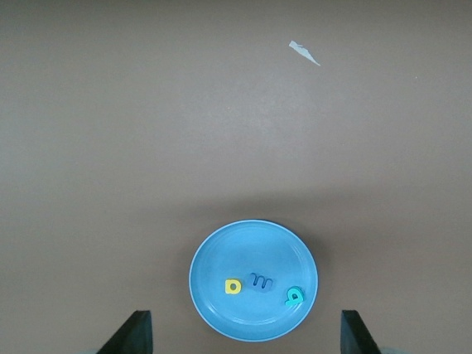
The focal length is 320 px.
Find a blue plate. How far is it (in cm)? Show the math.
Location: (254, 277)
Endpoints: (189, 280), (317, 280)
Size in pixels = 317 - 189 = 128 px
Actual size ≈ 20.0 cm
Distance from the camera = focal length · actual size / size in pixels = 320 · 20.0 / 128 = 50.0 cm
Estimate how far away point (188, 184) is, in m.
0.502
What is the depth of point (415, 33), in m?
0.470
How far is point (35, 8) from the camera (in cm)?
46.7
